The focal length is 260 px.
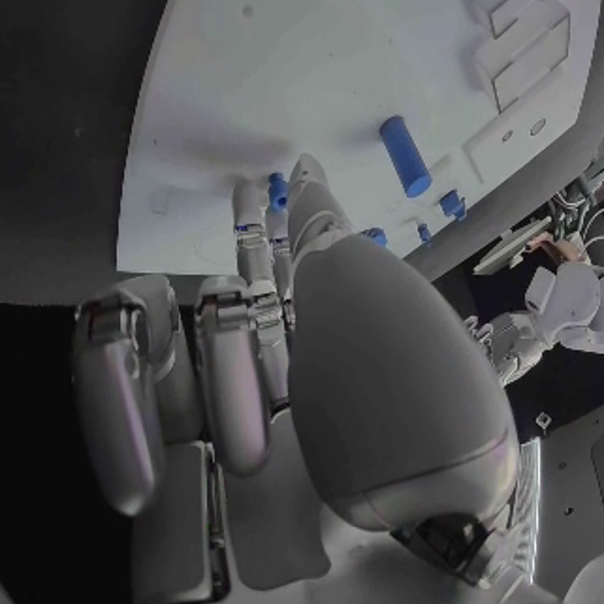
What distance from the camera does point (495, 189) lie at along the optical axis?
28.7cm

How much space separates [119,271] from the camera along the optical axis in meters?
0.187

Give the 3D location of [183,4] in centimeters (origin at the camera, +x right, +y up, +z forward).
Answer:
(-4.8, 8.2, 6.1)

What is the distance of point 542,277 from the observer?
0.790 ft

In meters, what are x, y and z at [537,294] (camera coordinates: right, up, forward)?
(0.315, -0.005, 0.246)

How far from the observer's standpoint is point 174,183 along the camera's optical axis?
133 millimetres

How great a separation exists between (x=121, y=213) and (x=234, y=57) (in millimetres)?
108

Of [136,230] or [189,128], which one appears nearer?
[189,128]

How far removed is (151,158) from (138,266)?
0.100 m

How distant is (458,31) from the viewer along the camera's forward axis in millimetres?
84

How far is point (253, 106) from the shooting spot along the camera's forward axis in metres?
0.107

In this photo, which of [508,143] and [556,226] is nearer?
[508,143]

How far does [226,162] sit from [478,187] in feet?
0.967

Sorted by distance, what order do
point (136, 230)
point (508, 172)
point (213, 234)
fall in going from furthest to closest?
point (508, 172) → point (213, 234) → point (136, 230)

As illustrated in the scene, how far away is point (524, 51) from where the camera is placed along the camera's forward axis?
0.081 m

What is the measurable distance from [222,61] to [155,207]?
0.297 feet

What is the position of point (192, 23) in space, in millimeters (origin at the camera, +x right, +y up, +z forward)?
(-46, 80, 68)

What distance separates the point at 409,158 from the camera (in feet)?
0.376

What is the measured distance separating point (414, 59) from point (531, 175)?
0.382 m

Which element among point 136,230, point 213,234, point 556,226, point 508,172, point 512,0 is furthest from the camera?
point 556,226

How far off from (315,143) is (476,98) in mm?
127

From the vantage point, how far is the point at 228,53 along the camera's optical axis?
0.082 meters
